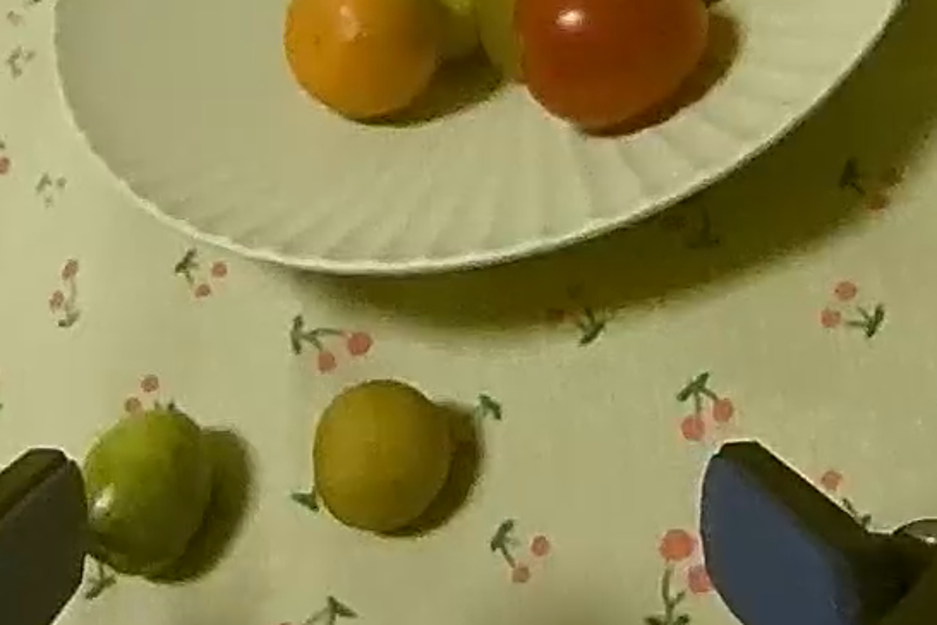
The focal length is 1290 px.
Which way do you tap the red fruit at (x=608, y=33), right or left in this view, to close the gap between it and the green fruit at (x=148, y=488)? Answer: Left.
Looking at a see-through print of this image from the printed side, is the red fruit at (x=608, y=33) to the right or left of the yellow-brown fruit at (x=380, y=455)? Answer: Right.
So that the arms' paths don't cross, which object should the right-hand arm in the image handle, the yellow-brown fruit at (x=380, y=455) or the green fruit at (x=148, y=488)? Answer: The yellow-brown fruit.
